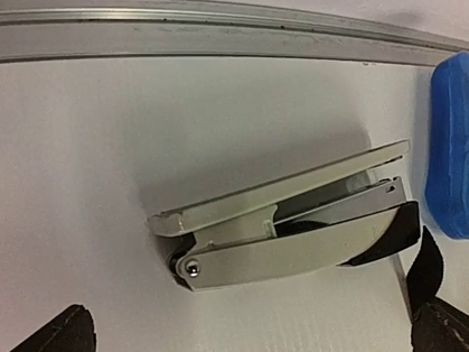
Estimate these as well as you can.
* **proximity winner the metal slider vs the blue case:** the metal slider
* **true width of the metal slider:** 4.3 cm
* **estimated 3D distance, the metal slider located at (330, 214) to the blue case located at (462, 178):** 11.6 cm
